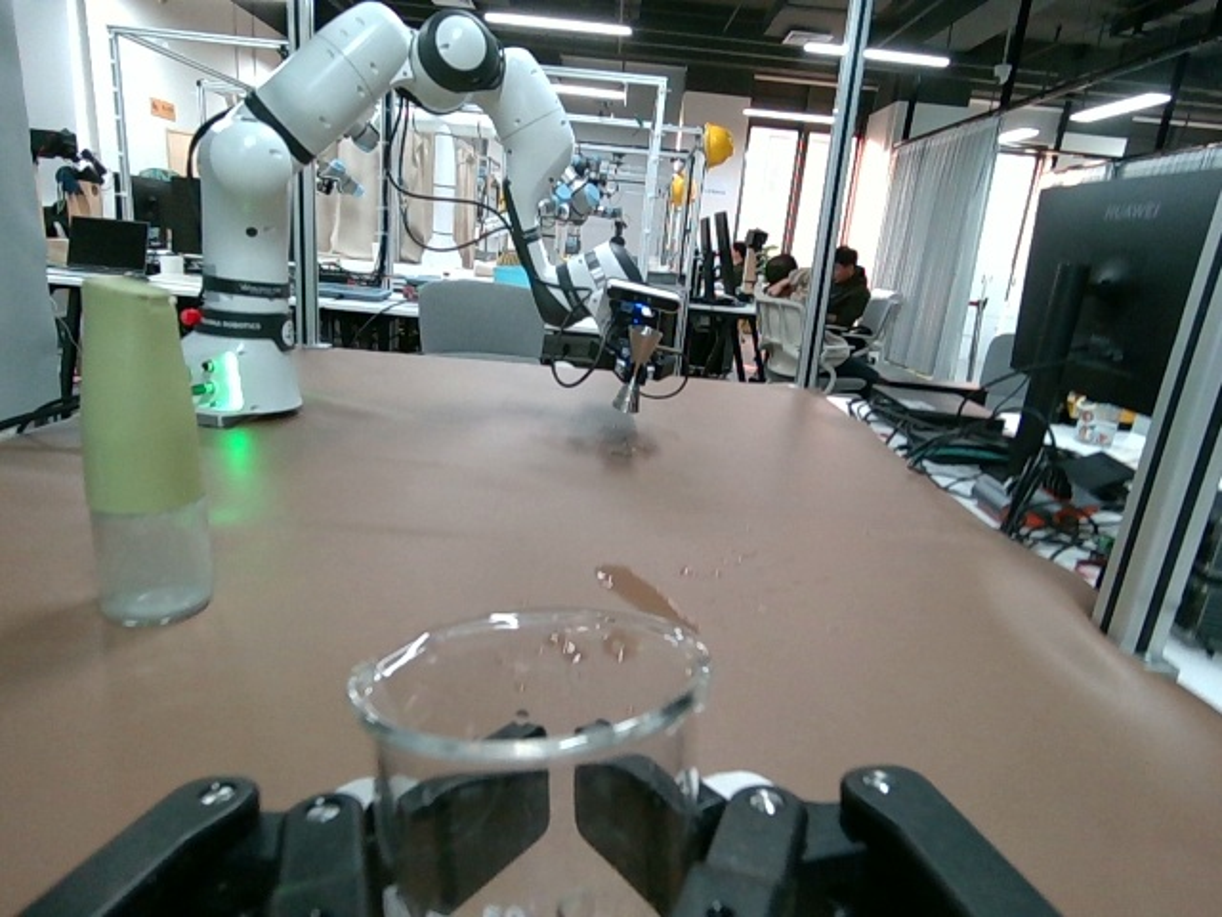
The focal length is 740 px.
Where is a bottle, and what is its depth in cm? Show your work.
Position in the image: (138, 411)
Endpoints: (121, 280), (159, 623)
Size in the image = √((159 - 121)² + (623 - 280)²) = 345 px
Physical size ≈ 23.8 cm
Distance from the camera = focal length · physical size / size in the image = 740 · 23.8 / 345 = 51.0 cm
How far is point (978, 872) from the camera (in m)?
0.084
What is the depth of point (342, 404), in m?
1.197
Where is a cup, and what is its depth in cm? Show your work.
Position in the image: (592, 768)
Endpoints: (379, 763), (692, 763)
Size in the image = 692 - 379 = 313 px
Physical size ≈ 4.4 cm
Distance from the camera = focal length · physical size / size in the image = 740 · 4.4 / 313 = 10.4 cm
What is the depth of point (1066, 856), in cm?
38.7
